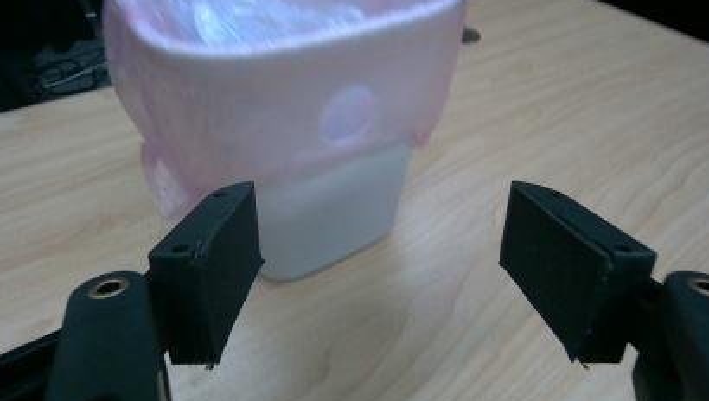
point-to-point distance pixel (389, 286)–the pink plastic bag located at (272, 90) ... 6 in
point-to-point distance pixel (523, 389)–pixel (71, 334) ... 8 in
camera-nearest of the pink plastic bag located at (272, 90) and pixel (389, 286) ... The pink plastic bag located at (272, 90)
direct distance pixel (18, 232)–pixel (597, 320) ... 13 in
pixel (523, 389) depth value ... 8 in
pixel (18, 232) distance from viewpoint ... 10 in
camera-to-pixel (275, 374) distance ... 8 in
